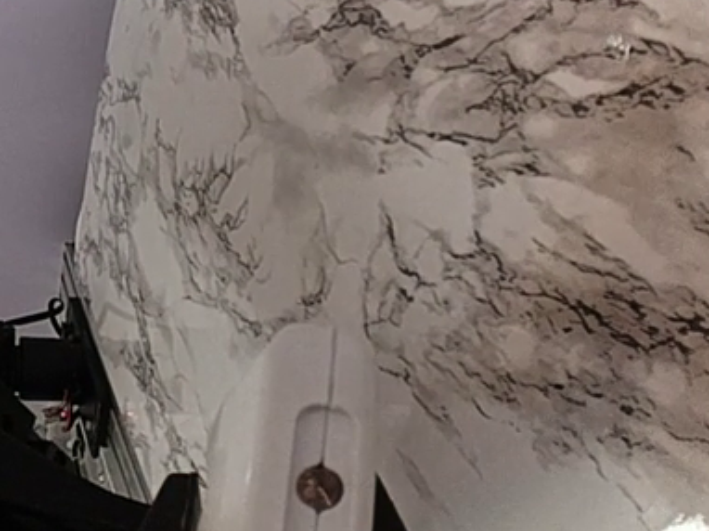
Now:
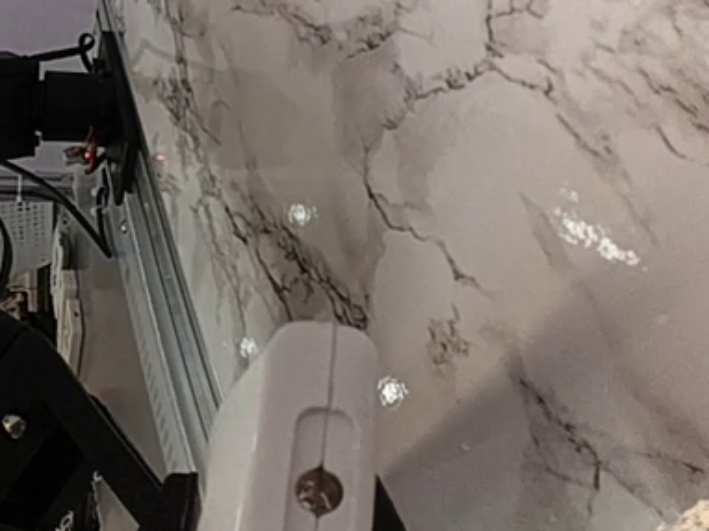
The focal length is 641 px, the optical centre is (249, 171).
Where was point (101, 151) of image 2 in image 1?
[75, 408]
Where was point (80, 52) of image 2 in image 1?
[50, 316]
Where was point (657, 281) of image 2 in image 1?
[484, 499]
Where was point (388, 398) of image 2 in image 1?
out of view
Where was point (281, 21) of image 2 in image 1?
[223, 314]
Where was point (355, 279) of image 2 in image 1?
hidden
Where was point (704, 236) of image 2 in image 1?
[507, 467]
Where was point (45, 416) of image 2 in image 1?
moved
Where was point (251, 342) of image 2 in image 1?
out of view
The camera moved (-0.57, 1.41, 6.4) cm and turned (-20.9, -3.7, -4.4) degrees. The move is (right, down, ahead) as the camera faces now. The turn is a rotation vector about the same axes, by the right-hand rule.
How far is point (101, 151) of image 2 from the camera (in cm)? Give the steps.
Same point in image 1: (75, 408)
Lens distortion: too large to triangulate
Depth by eye ≈ 54.7 cm
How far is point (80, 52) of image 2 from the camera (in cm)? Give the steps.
Same point in image 1: (50, 316)
Lens distortion: too large to triangulate
Depth by eye ≈ 60.2 cm
